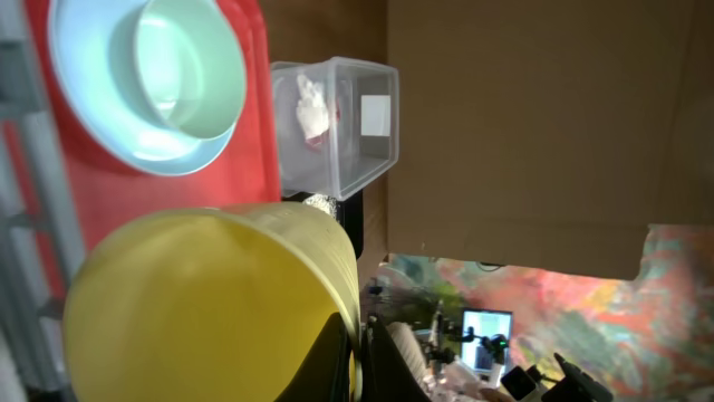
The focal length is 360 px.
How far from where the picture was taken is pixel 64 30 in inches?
9.47

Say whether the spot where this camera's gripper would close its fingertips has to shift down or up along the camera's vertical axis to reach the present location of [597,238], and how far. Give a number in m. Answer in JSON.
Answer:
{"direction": "down", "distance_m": 0.057}

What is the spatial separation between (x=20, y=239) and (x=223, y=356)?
14.3cm

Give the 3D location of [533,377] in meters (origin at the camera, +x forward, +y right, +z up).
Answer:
(0.567, 0.279, -0.278)

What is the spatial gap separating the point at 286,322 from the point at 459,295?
2.432 metres

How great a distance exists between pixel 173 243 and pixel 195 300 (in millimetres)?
22

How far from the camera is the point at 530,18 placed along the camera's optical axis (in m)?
0.801

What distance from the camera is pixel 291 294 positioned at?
5.56 inches

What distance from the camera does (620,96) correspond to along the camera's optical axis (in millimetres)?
784

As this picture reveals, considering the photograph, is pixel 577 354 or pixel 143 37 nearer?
pixel 143 37

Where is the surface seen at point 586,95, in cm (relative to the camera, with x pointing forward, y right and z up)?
(80.7, 51.5, 23.9)

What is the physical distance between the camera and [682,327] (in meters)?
2.018

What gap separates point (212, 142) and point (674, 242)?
243.6cm

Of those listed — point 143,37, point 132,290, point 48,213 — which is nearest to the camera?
point 132,290

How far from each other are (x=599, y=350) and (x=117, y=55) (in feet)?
8.992

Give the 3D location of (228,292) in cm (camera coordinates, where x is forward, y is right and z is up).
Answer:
(13.7, -4.9, -3.4)

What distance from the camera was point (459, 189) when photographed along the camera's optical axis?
97.7 centimetres

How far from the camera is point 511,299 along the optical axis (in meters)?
2.289

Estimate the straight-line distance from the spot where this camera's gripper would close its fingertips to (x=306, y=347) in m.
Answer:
0.046

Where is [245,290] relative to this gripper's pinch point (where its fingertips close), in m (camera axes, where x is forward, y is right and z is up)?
(0.045, -0.042, -0.001)

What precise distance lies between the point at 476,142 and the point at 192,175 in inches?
29.19

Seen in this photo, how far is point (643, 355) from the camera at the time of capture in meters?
2.123

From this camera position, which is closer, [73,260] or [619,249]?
[73,260]

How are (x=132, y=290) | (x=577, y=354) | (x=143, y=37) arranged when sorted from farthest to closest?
1. (x=577, y=354)
2. (x=143, y=37)
3. (x=132, y=290)

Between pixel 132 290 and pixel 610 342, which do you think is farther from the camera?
pixel 610 342

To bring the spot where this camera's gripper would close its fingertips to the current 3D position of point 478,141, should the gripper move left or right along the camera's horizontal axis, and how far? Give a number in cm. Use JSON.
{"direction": "right", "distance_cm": 30.8}

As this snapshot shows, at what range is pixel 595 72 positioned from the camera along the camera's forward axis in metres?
0.788
